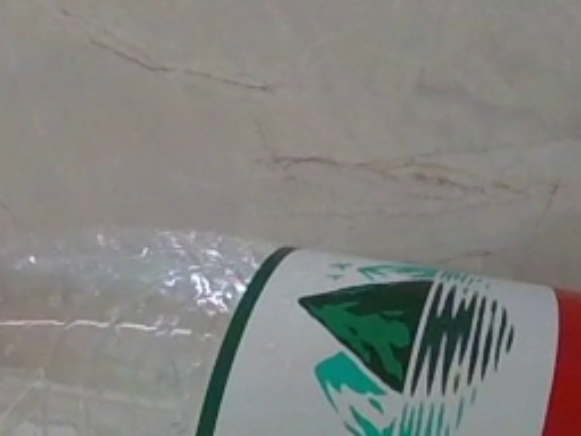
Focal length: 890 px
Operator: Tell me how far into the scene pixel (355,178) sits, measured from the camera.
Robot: 175 millimetres.
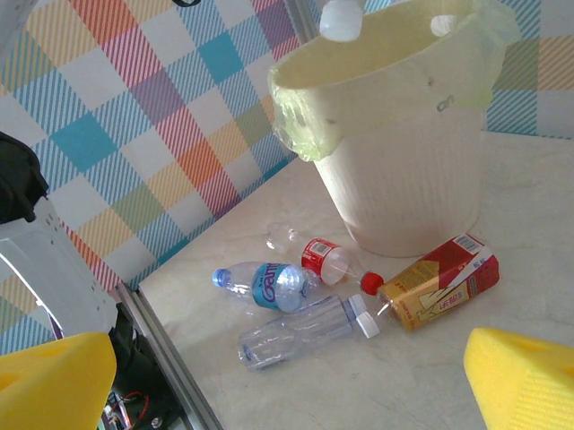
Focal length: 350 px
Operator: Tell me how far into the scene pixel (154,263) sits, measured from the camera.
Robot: 849 millimetres.
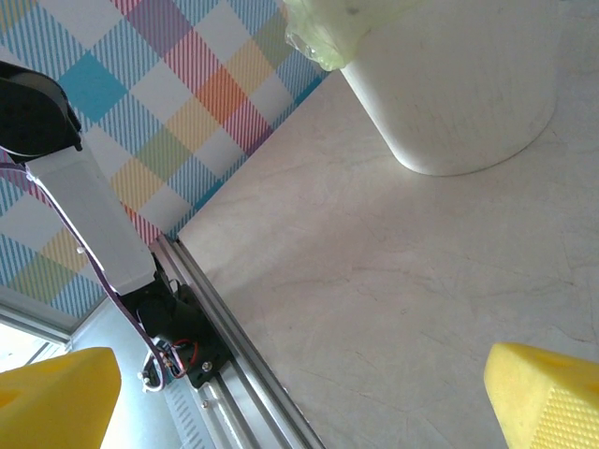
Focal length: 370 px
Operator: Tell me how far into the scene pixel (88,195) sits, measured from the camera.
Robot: 395 millimetres.
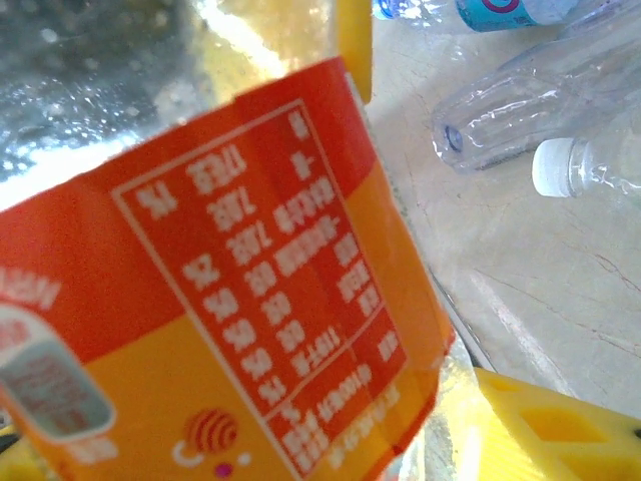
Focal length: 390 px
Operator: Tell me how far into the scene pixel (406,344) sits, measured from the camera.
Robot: 74 millimetres.
